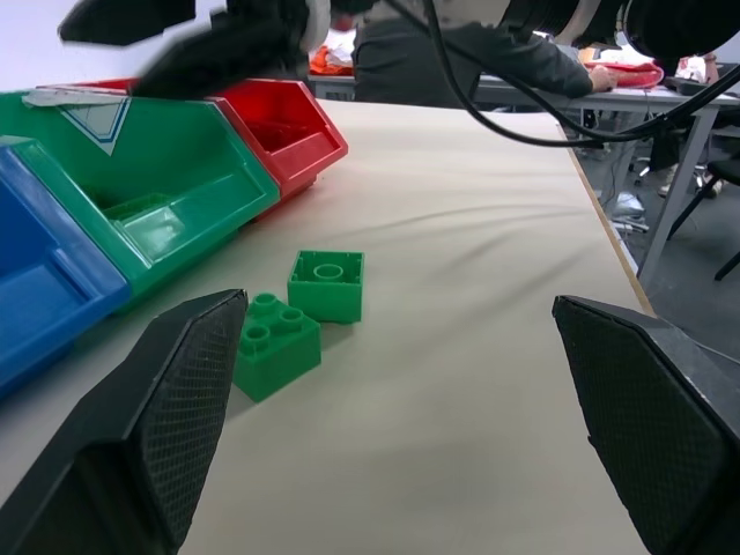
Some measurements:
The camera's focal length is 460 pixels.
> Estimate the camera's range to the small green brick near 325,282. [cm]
It's about 19.8 cm away.
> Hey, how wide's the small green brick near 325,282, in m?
Just about 0.032 m.
